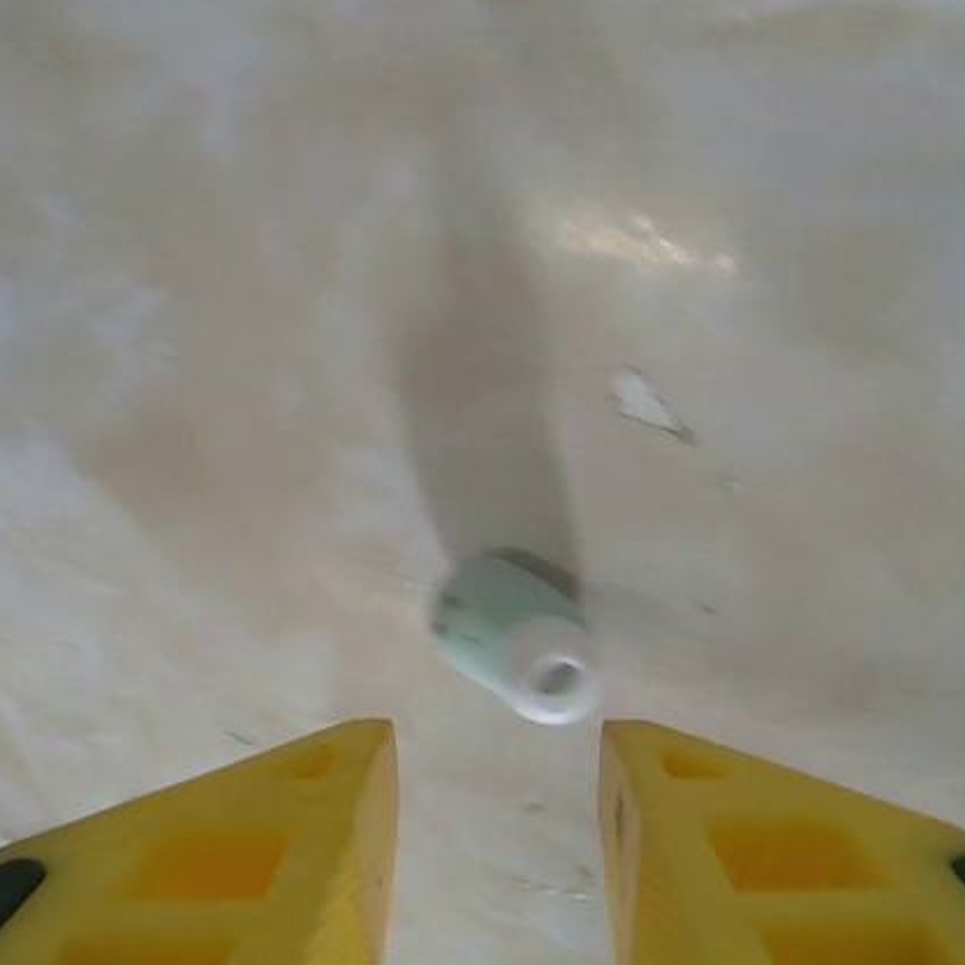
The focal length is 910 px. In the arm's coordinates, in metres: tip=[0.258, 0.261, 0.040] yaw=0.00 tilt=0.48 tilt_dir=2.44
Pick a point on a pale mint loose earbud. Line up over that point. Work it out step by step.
Pale mint loose earbud: pixel (517, 637)
Going straight down, the gripper lands at: (562, 679)
Error right in the picture ≈ -0.007 m
Error up in the picture ≈ 0.004 m
Picture right, in the arm's axes = (cos(yaw), sin(yaw)) = (cos(0.00), sin(0.00)) = (1.000, 0.000)
Picture up, in the arm's axes = (-sin(yaw), cos(yaw)) = (0.000, 1.000)
Move = error right × picture right + error up × picture up = -0.007 × (1.000, 0.000) + 0.004 × (0.000, 1.000) = (-0.007, 0.004) m
New position = tip + move = (0.258, 0.261) + (-0.007, 0.004) = (0.251, 0.265) m
Length of the move = √((-0.007)² + 0.004²) = 0.008 m
Lined up before the move (within 0.02 m)? 0.008 < 0.02, so yes
